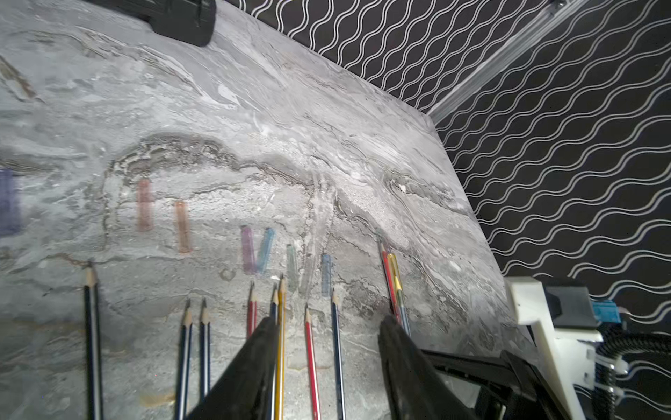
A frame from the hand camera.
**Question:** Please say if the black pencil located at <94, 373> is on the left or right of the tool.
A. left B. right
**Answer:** A.

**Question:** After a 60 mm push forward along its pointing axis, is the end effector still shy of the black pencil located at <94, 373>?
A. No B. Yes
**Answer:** A.

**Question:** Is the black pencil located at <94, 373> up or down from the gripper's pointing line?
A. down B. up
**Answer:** A.

